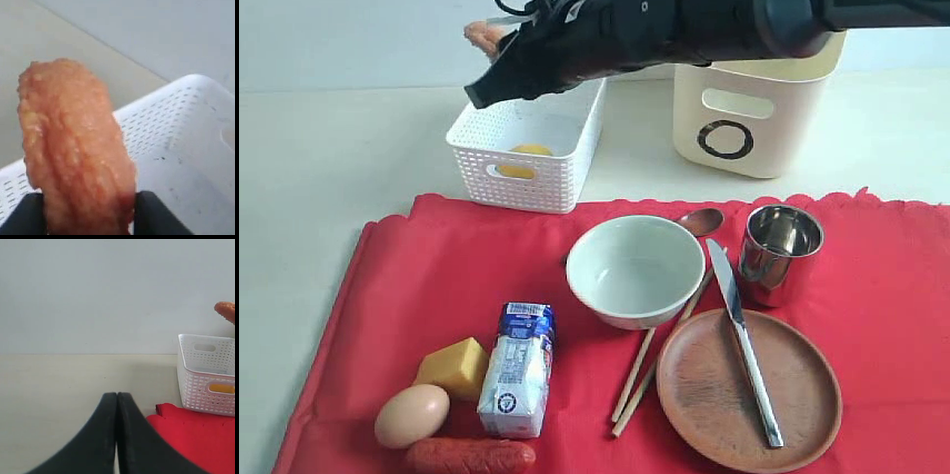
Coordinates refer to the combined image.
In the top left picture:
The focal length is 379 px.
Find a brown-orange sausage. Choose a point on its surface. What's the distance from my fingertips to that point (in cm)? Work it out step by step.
Where the fingertips would meet: pixel (88, 222), depth ≈ 12.0 cm
Brown-orange sausage: pixel (78, 154), depth ≈ 10.5 cm
Ahead = object depth − fingertip depth = 10.5 − 12.0 = -1.5 cm
Right of the fingertips ≈ -0.3 cm
Down from the fingertips ≈ -2.3 cm
Straight-line distance = √(ahead² + right² + down²) = √((-1.5)² + (-0.3)² + (-2.3)²) = 2.8 cm
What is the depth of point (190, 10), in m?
0.370
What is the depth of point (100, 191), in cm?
10.1
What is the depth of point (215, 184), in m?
0.340
